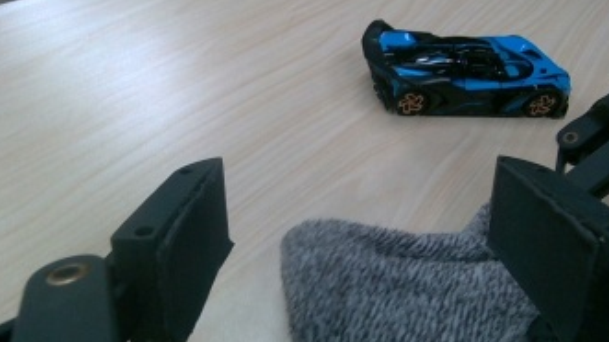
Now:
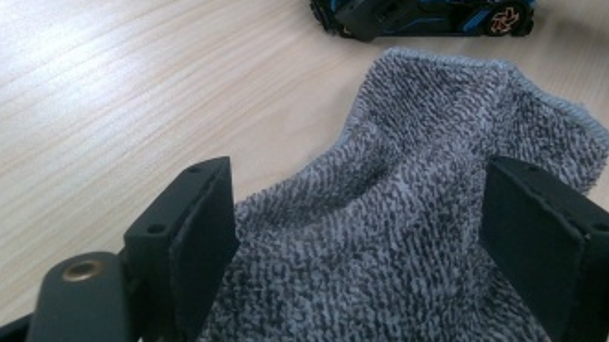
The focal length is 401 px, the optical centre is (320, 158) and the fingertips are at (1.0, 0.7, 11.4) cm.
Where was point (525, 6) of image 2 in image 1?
[560, 94]
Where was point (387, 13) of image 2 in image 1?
[439, 100]
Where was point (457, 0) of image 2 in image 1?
[499, 89]
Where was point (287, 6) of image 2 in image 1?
[357, 83]
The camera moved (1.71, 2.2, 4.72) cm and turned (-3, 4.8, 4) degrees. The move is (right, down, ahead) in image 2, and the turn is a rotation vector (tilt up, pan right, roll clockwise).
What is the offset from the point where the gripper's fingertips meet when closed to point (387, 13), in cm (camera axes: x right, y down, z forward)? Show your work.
Same point in image 1: (439, 100)
Lens distortion: small
Corrected for the turn = (439, 100) rotated by (3, -4.8, -4) degrees = (399, 73)
Disparity in y = 73 - 13 = 60 px
Pixels from centre = 73 - 158 = -85 px
Depth = (focal length * move down - pixels from centre * move ahead) / disparity = (401 * 2.2 - (-85) * 4.72) / 60 = (882.2 - (-401.2)) / 60 = 1283.4 / 60 = 21.4 cm
Right of the camera = (x - centre x) * depth / focal length = (387 - 320) * 21.4 / 401 = 3.6 cm
Down from the camera = (y - centre y) * depth / focal length = (13 - 158) * 21.4 / 401 = -7.7 cm
From the fingertips = (right, down, depth) - fingertips = (3.6, -7.7, 21.4) - (1.0, 0.7, 11.4) = (2.6, -8.4, 10.0) cm
Is that point where the fingertips would close? no
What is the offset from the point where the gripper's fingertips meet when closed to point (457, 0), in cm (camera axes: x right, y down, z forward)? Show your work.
Same point in image 1: (499, 89)
Lens distortion: small
Corrected for the turn = (499, 89) rotated by (3, -4.8, -4) degrees = (456, 59)
Disparity in y = 59 - 0 = 59 px
Pixels from centre = 59 - 158 = -99 px
Depth = (focal length * move down - pixels from centre * move ahead) / disparity = (401 * 2.2 - (-99) * 4.72) / 59 = (882.2 - (-467.28)) / 59 = 1349.48 / 59 = 22.9 cm
Right of the camera = (x - centre x) * depth / focal length = (457 - 320) * 22.9 / 401 = 7.8 cm
Down from the camera = (y - centre y) * depth / focal length = (0 - 158) * 22.9 / 401 = -9.0 cm
From the fingertips = (right, down, depth) - fingertips = (7.8, -9.0, 22.9) - (1.0, 0.7, 11.4) = (6.8, -9.7, 11.5) cm
Is that point where the fingertips would close? no
